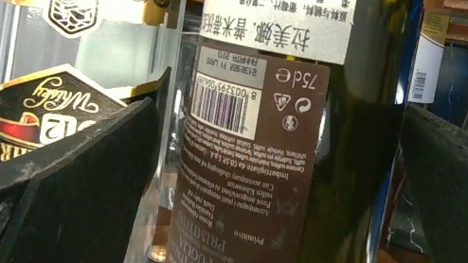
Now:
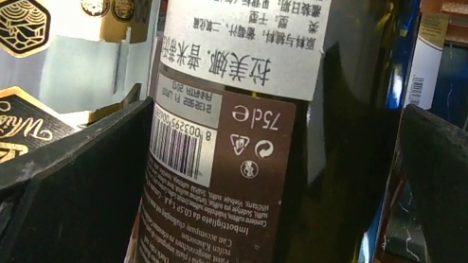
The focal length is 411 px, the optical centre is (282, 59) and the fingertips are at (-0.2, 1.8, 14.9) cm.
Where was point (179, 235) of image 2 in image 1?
[225, 184]
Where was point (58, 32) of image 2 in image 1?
[105, 16]
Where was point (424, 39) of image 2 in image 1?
[427, 36]
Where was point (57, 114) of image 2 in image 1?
[103, 89]
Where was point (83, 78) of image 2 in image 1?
[126, 57]
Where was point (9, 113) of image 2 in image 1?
[60, 88]
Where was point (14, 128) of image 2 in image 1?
[65, 101]
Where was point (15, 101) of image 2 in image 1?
[66, 77]
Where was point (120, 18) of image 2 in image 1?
[159, 4]
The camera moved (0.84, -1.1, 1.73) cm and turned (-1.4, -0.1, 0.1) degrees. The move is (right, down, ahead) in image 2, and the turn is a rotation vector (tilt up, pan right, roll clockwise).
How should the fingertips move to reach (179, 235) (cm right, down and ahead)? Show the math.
Match in image 1: (225, 184)
Lens distortion: small
Without the rotation = (225, 184) rotated by (1.4, 0.1, -0.1) degrees = (226, 173)
Disparity in y = 173 − 235 = -62 px
Pixels from centre = 173 − 59 = 114 px
Depth = (focal length × move down − pixels from centre × move ahead) ÷ disparity = (411 × (-1.1) − 114 × 1.73) ÷ (-62) = (-452.1 − 197.22) ÷ (-62) = -649.32 ÷ (-62) = 10.5 cm
Right of the camera = (x − centre x) × depth ÷ focal length = (179 − 282) × 10.5 ÷ 411 = -2.6 cm
Down from the camera = (y − centre y) × depth ÷ focal length = (235 − 59) × 10.5 ÷ 411 = 4.5 cm
Offset = (right, down, depth) − fingertips = (-2.6, 4.5, 10.5) − (-0.2, 1.8, 14.9) = (-2.4, 2.7, -4.4) cm
Would the fingertips close on that exact spot? maybe
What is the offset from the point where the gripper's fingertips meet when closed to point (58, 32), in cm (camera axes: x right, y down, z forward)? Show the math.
Match in image 1: (105, 16)
Lens distortion: small
Without the rotation = (105, 16) rotated by (1.4, 0.1, -0.1) degrees = (105, 6)
Disparity in x = 105 − 58 = 47 px
Pixels from centre = 105 − 282 = -177 px
Depth = (focal length × move right − pixels from centre × move ahead) ÷ disparity = (411 × 0.84 − (-177) × 1.73) ÷ 47 = (345.24 − (-306.21)) ÷ 47 = 651.45 ÷ 47 = 13.9 cm
Right of the camera = (x − centre x) × depth ÷ focal length = (58 − 282) × 13.9 ÷ 411 = -7.6 cm
Down from the camera = (y − centre y) × depth ÷ focal length = (32 − 59) × 13.9 ÷ 411 = -0.9 cm
Offset = (right, down, depth) − fingertips = (-7.6, -0.9, 13.9) − (-0.2, 1.8, 14.9) = (-7.4, -2.7, -1.0) cm
Would the fingertips close on that exact spot? no
